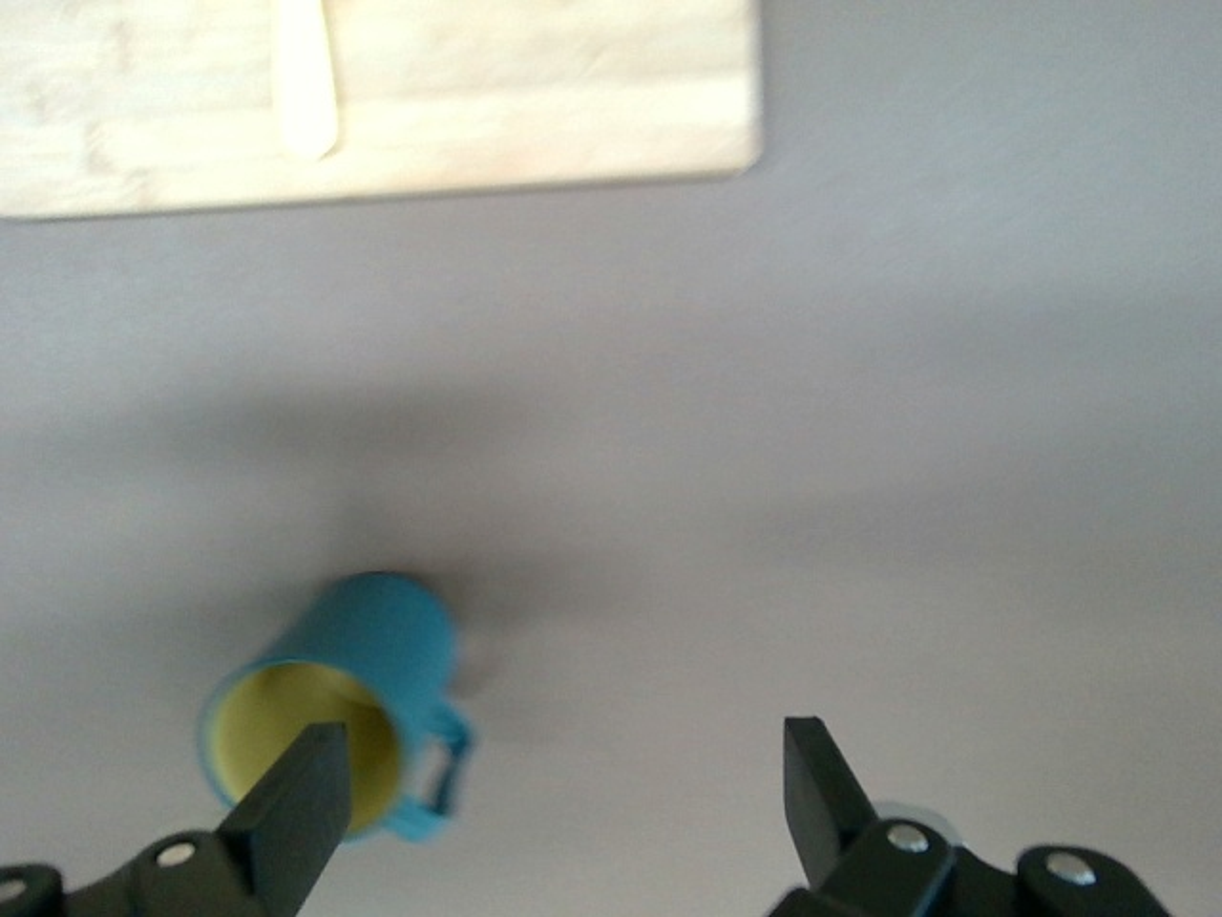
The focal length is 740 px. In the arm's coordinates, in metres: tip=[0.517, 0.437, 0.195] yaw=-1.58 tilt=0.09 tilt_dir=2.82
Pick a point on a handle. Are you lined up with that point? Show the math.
Handle: at (302, 81)
Where the gripper would land: (601, 500)
Gap right in the image ≈ -0.121 m
Gap up in the image ≈ 0.185 m
Image right, in the arm's axes = (cos(yaw), sin(yaw)) = (cos(-1.58), sin(-1.58)) = (-0.009, -1.000)
Image up, in the arm's axes = (-sin(yaw), cos(yaw)) = (1.000, -0.009)
Move = gap right * image right + gap up * image up = -0.121 * (-0.009, -1.000) + 0.185 * (1.000, -0.009) = (0.186, 0.119) m
Goal = tip + move = (0.517, 0.437) + (0.186, 0.119) = (0.703, 0.556) m
Length of the move = sqrt(0.186^2 + 0.119^2) = 0.221 m
Lined up (within 0.02 m)? 0.221 >= 0.02, so no
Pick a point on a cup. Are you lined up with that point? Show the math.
Cup: at (367, 658)
Where the gripper would land: (601, 500)
Gap right in the image ≈ -0.090 m
Gap up in the image ≈ -0.042 m
Image right, in the arm's axes = (cos(yaw), sin(yaw)) = (cos(-1.58), sin(-1.58)) = (-0.009, -1.000)
Image up, in the arm's axes = (-sin(yaw), cos(yaw)) = (1.000, -0.009)
Move = gap right * image right + gap up * image up = -0.090 * (-0.009, -1.000) + (-0.042) * (1.000, -0.009) = (-0.041, 0.090) m
Goal = tip + move = (0.517, 0.437) + (-0.041, 0.090) = (0.476, 0.527) m
Length of the move = sqrt((-0.041)^2 + 0.090^2) = 0.099 m
Lined up (within 0.02 m)? 0.099 >= 0.02, so no
